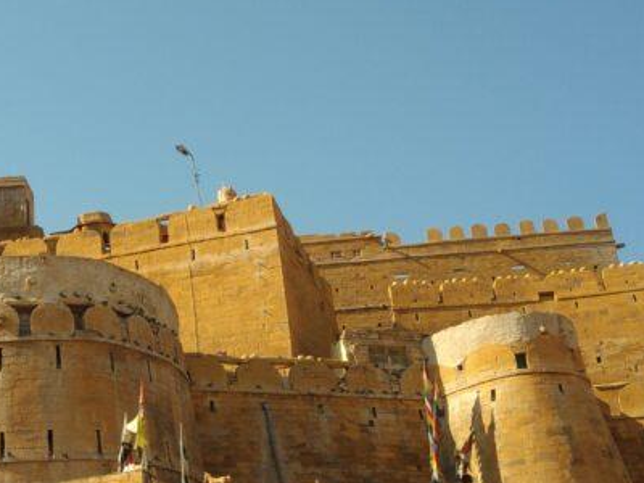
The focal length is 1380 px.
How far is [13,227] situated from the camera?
151 feet

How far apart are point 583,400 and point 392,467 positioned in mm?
4260

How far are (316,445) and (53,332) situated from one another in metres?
6.99

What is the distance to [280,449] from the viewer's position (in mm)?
28081

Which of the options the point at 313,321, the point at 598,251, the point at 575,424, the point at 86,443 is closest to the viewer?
the point at 86,443

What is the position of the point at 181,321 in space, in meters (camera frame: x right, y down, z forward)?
(-3.67, 2.08, 35.79)

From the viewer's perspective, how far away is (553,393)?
29.2 metres

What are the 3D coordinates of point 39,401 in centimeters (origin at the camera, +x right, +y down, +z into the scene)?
(-480, 273, 2321)

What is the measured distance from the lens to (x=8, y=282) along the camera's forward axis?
2444 cm

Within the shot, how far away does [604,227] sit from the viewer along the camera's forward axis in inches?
1998

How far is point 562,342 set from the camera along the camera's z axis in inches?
1183

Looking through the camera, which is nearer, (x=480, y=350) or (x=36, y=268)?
(x=36, y=268)

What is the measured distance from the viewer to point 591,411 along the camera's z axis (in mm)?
29721

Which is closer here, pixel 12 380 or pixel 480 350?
pixel 12 380

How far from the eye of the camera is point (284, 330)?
3425 cm

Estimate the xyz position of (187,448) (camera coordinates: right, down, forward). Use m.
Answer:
(-2.52, 3.86, 25.75)

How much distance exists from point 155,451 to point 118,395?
3.88 ft

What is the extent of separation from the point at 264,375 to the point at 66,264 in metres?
5.73

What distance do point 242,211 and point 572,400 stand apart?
429 inches

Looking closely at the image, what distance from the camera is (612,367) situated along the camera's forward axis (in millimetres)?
38341

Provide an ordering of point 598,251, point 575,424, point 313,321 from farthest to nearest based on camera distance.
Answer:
1. point 598,251
2. point 313,321
3. point 575,424

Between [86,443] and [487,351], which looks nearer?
[86,443]

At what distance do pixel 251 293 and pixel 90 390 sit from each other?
1161 centimetres
